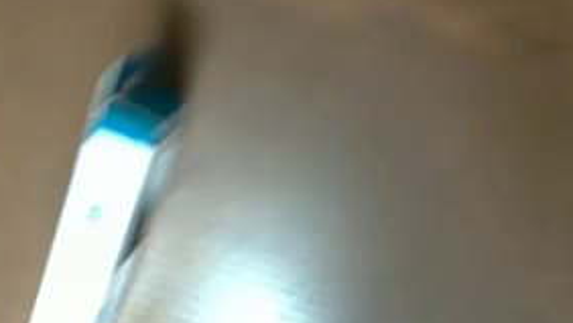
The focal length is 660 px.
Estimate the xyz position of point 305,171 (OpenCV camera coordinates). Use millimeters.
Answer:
(8, 5, 296)

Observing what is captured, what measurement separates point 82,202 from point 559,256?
0.665ft

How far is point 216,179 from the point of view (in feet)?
0.979

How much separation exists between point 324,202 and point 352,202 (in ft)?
0.041

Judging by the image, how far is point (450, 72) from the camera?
286mm

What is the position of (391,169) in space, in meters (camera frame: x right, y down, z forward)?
(0.044, 0.004, 0.294)

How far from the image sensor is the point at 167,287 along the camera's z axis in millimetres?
308

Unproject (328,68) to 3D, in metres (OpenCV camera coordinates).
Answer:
(0.017, -0.040, 0.288)

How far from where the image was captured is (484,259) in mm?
299

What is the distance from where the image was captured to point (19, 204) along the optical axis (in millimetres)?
306

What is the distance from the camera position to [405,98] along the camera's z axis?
11.39 inches

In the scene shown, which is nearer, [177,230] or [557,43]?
[557,43]

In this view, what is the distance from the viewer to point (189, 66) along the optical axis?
11.46 inches

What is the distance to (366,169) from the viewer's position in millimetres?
295

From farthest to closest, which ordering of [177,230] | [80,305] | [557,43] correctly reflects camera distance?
[177,230], [557,43], [80,305]

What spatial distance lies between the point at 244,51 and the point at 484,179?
0.116 metres

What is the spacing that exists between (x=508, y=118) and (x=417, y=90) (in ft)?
0.129

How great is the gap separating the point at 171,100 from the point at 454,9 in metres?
0.124

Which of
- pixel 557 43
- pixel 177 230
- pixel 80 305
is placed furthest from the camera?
pixel 177 230

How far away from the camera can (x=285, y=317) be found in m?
0.308

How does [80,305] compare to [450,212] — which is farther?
[450,212]

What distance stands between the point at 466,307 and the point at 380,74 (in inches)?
4.34

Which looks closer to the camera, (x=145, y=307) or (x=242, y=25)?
(x=242, y=25)
